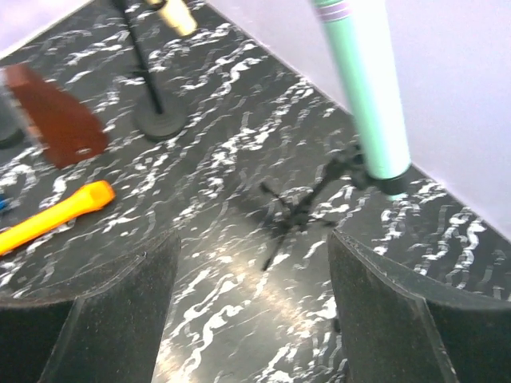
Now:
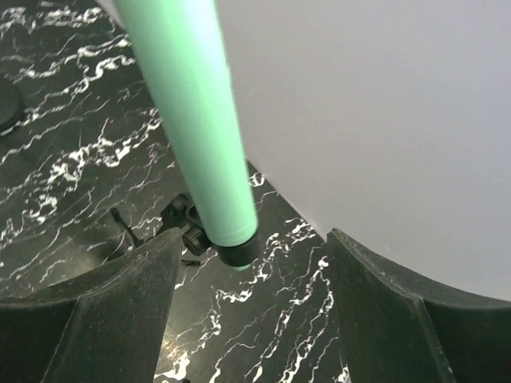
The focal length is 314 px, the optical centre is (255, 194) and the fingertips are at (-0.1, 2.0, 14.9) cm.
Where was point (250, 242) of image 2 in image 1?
[402, 176]
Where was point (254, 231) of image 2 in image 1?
[406, 165]
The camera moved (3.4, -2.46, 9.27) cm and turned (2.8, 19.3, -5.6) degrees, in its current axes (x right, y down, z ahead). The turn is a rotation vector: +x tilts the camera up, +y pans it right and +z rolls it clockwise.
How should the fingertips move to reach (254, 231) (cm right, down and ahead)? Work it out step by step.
In image 1: (406, 165)
Lens distortion: small
Corrected for the turn = (406, 165) rotated by (-2.8, -19.3, 5.6) degrees = (291, 191)
Shift in y = 191 - 231 = -40 px
Pixels from centre = 191 - 194 = -3 px
Depth = (focal length * move down - pixels from centre * move ahead) / shift = (314 * (-2.46) - (-3) * 9.27) / (-40) = (-772.44 - (-27.81)) / (-40) = -744.63 / (-40) = 18.6 cm
Right of the camera = (x - centre x) * depth / focal length = (254 - 255) * 18.6 / 314 = -0.1 cm
Down from the camera = (y - centre y) * depth / focal length = (231 - 194) * 18.6 / 314 = 2.2 cm
Offset = (right, down, depth) - fingertips = (-0.1, 2.2, 18.6) - (-0.1, 2.0, 14.9) = (0.0, 0.2, 3.7) cm
Would the fingertips close on that exact spot? no
